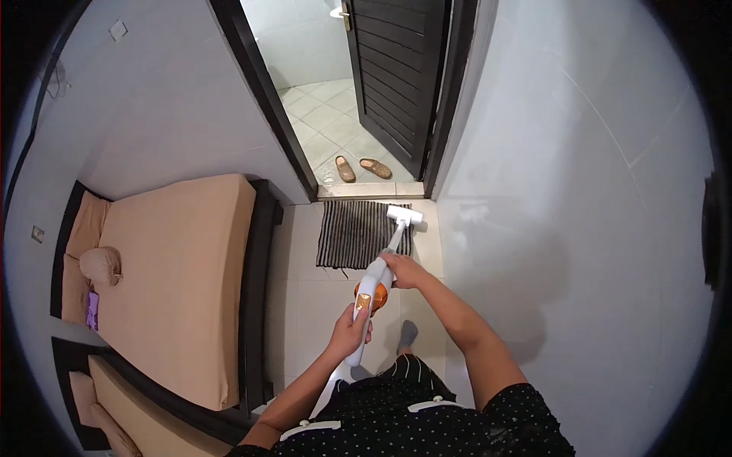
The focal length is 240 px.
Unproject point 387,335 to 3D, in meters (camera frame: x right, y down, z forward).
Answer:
(0.141, 0.571, 1.171)

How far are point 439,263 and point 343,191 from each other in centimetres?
75.0

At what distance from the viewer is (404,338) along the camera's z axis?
1.134 meters

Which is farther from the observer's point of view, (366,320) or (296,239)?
(296,239)

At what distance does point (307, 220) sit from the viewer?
4.764 ft

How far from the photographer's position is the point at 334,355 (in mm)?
359

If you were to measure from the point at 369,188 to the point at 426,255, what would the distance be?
56.0cm

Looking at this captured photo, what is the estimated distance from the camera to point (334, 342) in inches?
14.84

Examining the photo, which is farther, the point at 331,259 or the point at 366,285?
the point at 331,259

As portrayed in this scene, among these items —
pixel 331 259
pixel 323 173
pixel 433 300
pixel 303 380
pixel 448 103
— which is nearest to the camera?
pixel 303 380

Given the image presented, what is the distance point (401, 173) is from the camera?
5.032 ft

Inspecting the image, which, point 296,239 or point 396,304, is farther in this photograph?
point 296,239

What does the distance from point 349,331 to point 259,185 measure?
104.7 cm

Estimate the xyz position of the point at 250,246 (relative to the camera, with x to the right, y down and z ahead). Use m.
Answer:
(-0.550, 0.083, 1.064)

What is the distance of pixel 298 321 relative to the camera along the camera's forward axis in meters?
1.225

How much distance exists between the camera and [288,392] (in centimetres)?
32.9

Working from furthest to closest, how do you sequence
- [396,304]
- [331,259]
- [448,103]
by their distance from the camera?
1. [331,259]
2. [396,304]
3. [448,103]

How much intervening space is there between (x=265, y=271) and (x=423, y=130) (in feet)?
3.671

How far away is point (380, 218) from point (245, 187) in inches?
31.51

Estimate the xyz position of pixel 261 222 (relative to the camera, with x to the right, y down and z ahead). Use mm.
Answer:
(-529, -41, 1154)

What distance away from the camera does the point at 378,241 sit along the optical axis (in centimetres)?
143.0

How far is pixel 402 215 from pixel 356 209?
1.000 feet

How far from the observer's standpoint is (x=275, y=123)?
878 millimetres
